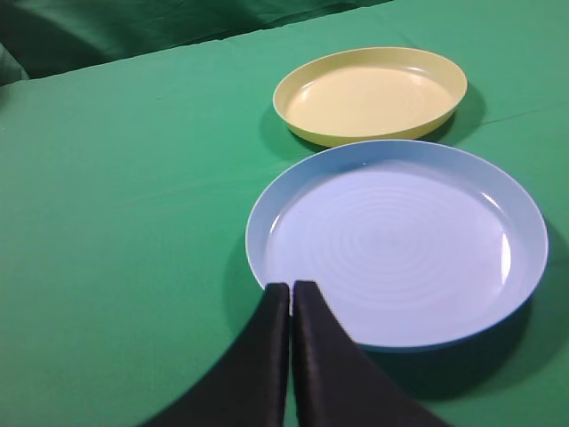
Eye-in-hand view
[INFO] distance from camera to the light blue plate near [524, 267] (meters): 0.271
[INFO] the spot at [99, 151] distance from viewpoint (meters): 0.483
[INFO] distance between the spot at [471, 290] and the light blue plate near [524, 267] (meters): 0.034
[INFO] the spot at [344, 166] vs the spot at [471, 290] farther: spot at [344, 166]
